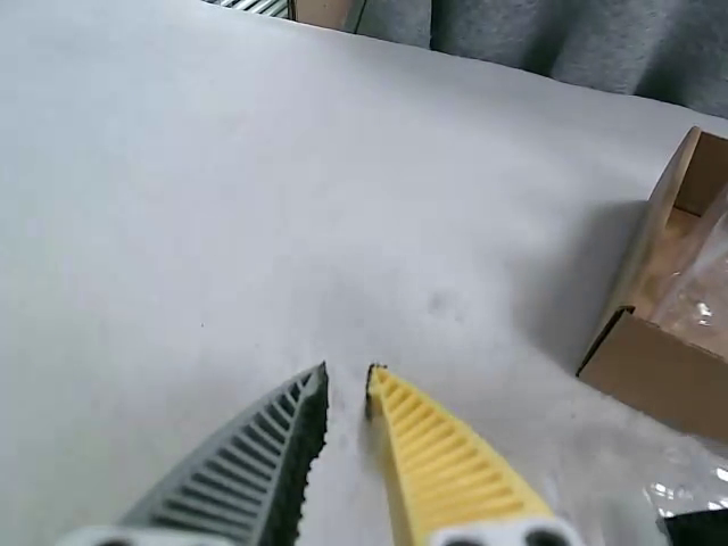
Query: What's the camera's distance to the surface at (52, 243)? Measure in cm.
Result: Approximately 25.8cm
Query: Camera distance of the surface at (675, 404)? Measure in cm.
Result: Approximately 20.6cm
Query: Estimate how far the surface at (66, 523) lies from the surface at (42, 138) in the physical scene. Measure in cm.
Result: Approximately 23.9cm
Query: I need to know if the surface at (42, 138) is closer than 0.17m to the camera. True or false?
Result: False
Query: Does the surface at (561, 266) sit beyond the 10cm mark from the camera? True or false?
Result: True
